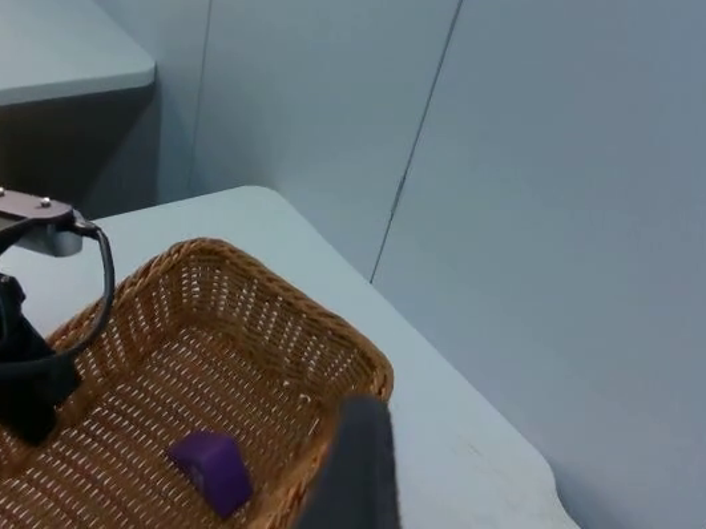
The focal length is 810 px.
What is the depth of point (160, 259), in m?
0.720
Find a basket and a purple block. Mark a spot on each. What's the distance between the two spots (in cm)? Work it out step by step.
Basket: at (212, 346), depth ≈ 76.2 cm
Purple block: at (209, 459), depth ≈ 62.7 cm
Offset in the image plane ≈ 6.9 cm
Depth offset = 76.2 − 62.7 = 13.5 cm
Distance = √(offset in the image plane² + depth offset²) = √(6.9² + 13.5²) = 15.2 cm
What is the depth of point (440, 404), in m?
0.808
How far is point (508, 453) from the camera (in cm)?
77.4
